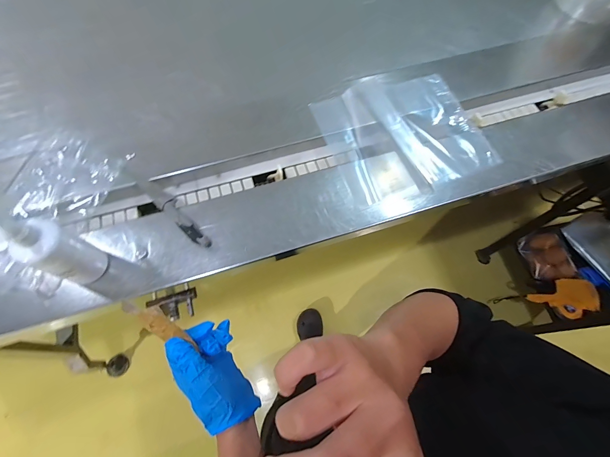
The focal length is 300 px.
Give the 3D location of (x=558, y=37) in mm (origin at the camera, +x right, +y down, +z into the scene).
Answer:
(846, -636, 1008)

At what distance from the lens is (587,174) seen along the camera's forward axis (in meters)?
1.73

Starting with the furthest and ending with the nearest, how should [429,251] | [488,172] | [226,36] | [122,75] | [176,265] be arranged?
[429,251], [226,36], [122,75], [488,172], [176,265]

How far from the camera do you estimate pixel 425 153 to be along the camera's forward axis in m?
0.66

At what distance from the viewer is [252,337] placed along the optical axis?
1.51 m

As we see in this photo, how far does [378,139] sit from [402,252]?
0.95 m

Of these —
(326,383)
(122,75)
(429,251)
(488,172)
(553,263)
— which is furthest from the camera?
(429,251)

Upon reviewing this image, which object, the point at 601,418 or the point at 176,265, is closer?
the point at 601,418

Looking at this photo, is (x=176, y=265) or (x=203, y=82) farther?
(x=203, y=82)

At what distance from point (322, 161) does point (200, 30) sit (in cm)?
77.4

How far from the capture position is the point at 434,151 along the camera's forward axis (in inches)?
26.13

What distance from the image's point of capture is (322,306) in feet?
4.58

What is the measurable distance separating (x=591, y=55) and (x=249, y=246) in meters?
1.31

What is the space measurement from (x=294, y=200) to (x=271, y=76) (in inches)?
30.37

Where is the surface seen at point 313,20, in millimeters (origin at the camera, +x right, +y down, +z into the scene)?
(32, -749, 1087)

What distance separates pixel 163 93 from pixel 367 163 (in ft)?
2.82

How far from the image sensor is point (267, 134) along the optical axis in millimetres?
1248

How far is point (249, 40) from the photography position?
111.6 cm

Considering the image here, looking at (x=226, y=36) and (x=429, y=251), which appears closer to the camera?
(x=226, y=36)

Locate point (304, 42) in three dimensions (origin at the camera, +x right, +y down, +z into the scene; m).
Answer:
(-0.001, -0.689, 1.118)

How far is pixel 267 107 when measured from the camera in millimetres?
1210

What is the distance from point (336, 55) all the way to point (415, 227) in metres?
0.87

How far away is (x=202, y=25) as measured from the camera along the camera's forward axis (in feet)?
3.51
